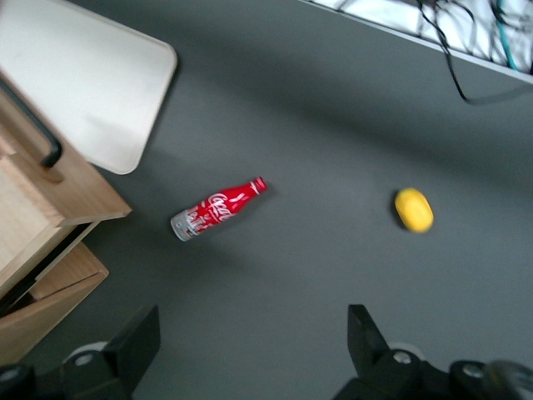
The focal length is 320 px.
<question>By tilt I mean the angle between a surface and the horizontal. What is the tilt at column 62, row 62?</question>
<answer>Approx. 0°</answer>
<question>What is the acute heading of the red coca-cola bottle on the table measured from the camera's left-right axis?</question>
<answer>Approx. 28°</answer>
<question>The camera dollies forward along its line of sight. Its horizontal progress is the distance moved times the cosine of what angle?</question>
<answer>Approx. 85°</answer>
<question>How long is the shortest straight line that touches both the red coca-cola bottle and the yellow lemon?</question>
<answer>Approx. 24.6 cm</answer>
